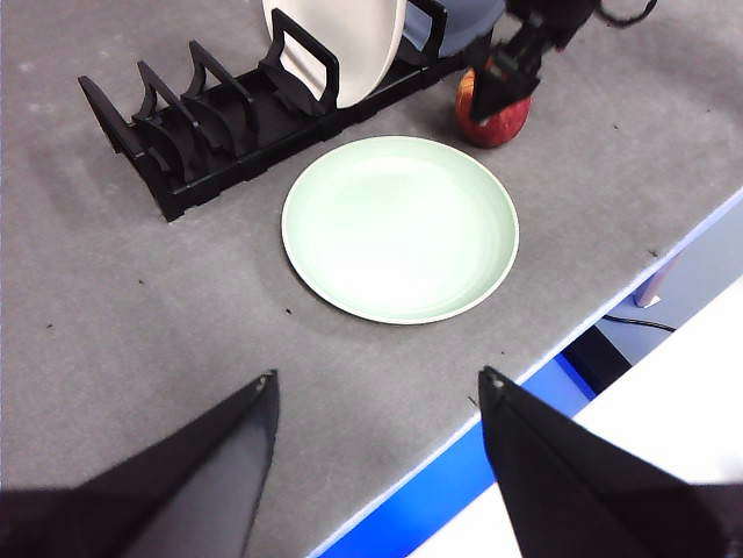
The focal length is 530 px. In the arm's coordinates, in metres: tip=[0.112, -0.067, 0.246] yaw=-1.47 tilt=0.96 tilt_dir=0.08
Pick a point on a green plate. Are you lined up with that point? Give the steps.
Green plate: at (401, 229)
Where the gripper would land if it went straight down: (372, 544)
Error right in the picture ≈ 0.025 m
Error up in the picture ≈ 0.251 m
Picture right, in the arm's axes = (cos(yaw), sin(yaw)) = (cos(-1.47), sin(-1.47)) = (0.101, -0.995)
Picture up, in the arm's axes = (-sin(yaw), cos(yaw)) = (0.995, 0.101)
Move = error right × picture right + error up × picture up = 0.025 × (0.101, -0.995) + 0.251 × (0.995, 0.101) = (0.252, 0.000) m
Target = tip + move = (0.112, -0.067) + (0.252, 0.000) = (0.364, -0.067) m
Distance to move = √(0.252² + 0.000²) = 0.252 m
Lined up (within 0.02 m)? 0.252 ≥ 0.02, so no
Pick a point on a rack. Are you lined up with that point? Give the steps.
Rack: at (217, 136)
Where the gripper would land if it went straight down: (372, 544)
Error right in the picture ≈ -0.150 m
Error up in the picture ≈ 0.349 m
Picture right, in the arm's axes = (cos(yaw), sin(yaw)) = (cos(-1.47), sin(-1.47)) = (0.101, -0.995)
Picture up, in the arm's axes = (-sin(yaw), cos(yaw)) = (0.995, 0.101)
Move = error right × picture right + error up × picture up = -0.150 × (0.101, -0.995) + 0.349 × (0.995, 0.101) = (0.332, 0.184) m
Target = tip + move = (0.112, -0.067) + (0.332, 0.184) = (0.444, 0.117) m
Distance to move = √(0.332² + 0.184²) = 0.380 m
Lined up (within 0.02 m)? 0.380 ≥ 0.02, so no
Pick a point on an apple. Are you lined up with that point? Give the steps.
Apple: at (499, 128)
Where the gripper would land if it went straight down: (372, 544)
Error right in the picture ≈ 0.120 m
Error up in the picture ≈ 0.349 m
Picture right, in the arm's axes = (cos(yaw), sin(yaw)) = (cos(-1.47), sin(-1.47)) = (0.101, -0.995)
Picture up, in the arm's axes = (-sin(yaw), cos(yaw)) = (0.995, 0.101)
Move = error right × picture right + error up × picture up = 0.120 × (0.101, -0.995) + 0.349 × (0.995, 0.101) = (0.359, -0.084) m
Target = tip + move = (0.112, -0.067) + (0.359, -0.084) = (0.471, -0.151) m
Distance to move = √(0.359² + (-0.084)²) = 0.369 m
Lined up (within 0.02 m)? 0.369 ≥ 0.02, so no
